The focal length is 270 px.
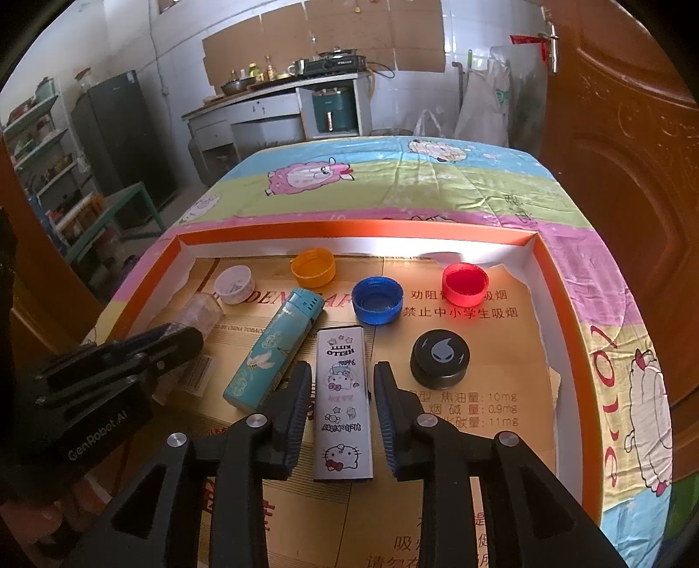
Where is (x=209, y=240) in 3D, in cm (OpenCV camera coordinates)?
(-11.7, -5.2, 21.1)

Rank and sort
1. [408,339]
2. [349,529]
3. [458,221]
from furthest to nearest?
[458,221], [408,339], [349,529]

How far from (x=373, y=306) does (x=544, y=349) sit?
10.8cm

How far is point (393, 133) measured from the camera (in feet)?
4.99

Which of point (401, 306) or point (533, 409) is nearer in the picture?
point (533, 409)

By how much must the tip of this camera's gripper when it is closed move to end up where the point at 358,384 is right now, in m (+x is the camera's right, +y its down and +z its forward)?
(0.005, 0.002, -0.011)

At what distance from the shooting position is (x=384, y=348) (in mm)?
144

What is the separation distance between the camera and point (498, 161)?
315 millimetres

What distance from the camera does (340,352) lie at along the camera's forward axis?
131 mm

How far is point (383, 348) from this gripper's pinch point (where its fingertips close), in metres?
0.03

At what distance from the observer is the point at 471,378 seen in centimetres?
12.4

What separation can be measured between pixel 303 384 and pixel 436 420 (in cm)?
5.3

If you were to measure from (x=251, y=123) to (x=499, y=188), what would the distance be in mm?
1836

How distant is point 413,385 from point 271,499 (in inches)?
3.56

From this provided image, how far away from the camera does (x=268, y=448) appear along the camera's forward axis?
0.07 m

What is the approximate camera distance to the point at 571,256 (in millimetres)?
178

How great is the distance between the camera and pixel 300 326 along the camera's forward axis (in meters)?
0.15

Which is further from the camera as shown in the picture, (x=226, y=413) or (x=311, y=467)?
(x=226, y=413)

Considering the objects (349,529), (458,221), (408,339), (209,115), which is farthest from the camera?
(209,115)

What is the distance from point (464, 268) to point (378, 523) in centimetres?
15.3

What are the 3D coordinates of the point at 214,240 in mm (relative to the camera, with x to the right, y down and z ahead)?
(-113, -51, 211)

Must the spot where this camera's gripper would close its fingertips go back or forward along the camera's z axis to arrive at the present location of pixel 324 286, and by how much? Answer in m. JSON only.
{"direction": "forward", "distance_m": 0.054}

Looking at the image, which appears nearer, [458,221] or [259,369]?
[259,369]

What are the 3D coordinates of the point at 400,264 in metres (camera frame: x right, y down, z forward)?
(0.039, -0.024, 0.186)

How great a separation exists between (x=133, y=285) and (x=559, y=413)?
37.3 centimetres

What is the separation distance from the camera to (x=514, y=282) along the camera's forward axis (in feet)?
0.52

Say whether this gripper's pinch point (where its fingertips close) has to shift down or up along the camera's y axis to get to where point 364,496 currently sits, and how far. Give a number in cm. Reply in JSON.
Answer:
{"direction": "down", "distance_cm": 5.1}
